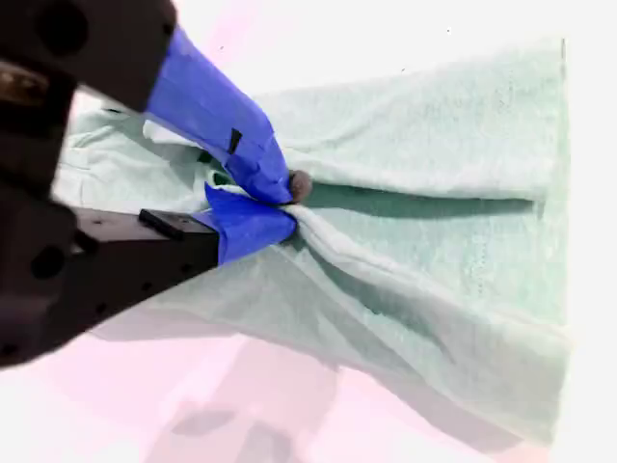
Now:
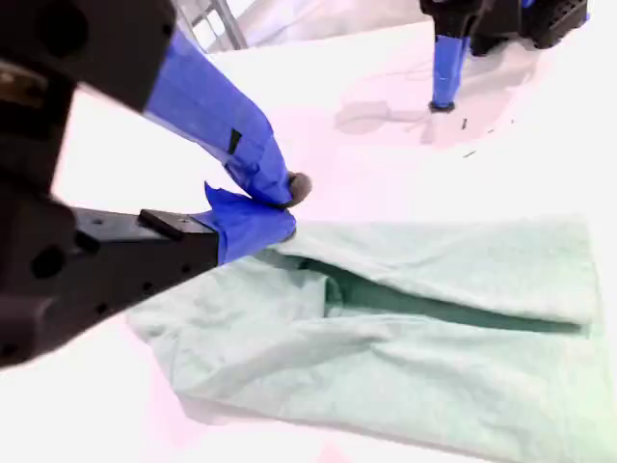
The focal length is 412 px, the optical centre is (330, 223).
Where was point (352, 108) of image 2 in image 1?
out of view
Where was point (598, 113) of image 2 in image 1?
out of view
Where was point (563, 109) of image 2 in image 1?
out of view
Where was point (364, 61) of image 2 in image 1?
out of view
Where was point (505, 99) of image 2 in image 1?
out of view
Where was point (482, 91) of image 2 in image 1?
out of view
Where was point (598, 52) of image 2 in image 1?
out of view
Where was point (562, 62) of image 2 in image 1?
out of view
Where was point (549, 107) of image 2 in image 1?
out of view
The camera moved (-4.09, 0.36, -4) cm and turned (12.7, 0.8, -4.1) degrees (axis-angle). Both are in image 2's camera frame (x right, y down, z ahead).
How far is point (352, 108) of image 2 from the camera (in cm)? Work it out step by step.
Match in image 1: out of view, so can't triangulate
Estimated depth ≈ 30.1 cm
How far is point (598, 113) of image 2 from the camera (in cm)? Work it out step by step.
Match in image 1: out of view, so can't triangulate
Estimated depth ≈ 22.3 cm
